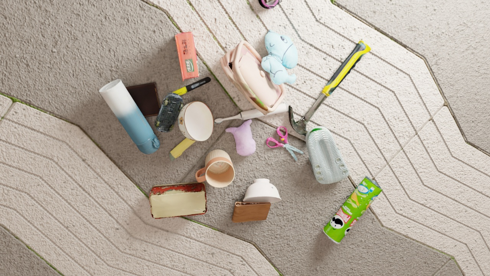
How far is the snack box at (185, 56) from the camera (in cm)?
91.4
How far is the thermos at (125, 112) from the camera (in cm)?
96.2
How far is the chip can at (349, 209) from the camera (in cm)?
116.3
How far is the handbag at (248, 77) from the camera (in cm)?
90.5
